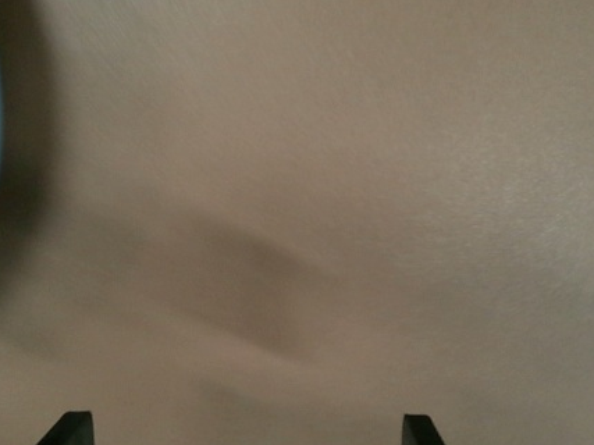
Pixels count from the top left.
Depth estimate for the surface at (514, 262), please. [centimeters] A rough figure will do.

About 19 cm

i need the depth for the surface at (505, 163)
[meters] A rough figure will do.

About 0.19 m

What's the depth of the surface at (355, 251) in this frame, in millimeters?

About 190 mm

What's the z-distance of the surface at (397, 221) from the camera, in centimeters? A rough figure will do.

About 19 cm

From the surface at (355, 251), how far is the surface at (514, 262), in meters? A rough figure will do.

About 0.06 m

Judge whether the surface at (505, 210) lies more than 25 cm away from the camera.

No

